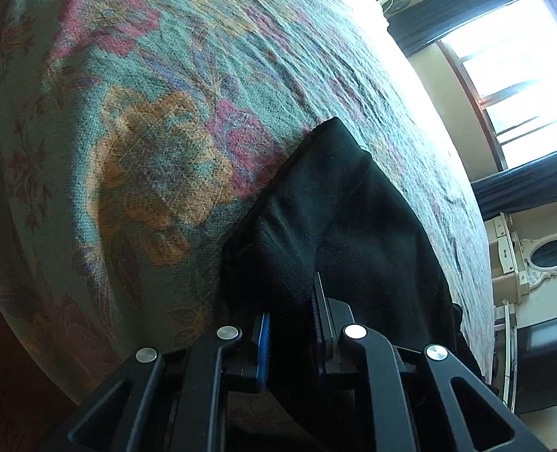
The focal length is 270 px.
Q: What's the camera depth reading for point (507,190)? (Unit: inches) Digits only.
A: 92.1
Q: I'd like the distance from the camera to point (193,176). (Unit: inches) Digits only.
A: 4.5
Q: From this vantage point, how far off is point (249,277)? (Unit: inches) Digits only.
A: 3.9
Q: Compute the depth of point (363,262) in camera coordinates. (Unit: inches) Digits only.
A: 6.4
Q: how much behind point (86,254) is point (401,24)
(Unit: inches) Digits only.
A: 75.8
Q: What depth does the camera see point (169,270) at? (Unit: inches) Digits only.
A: 4.0
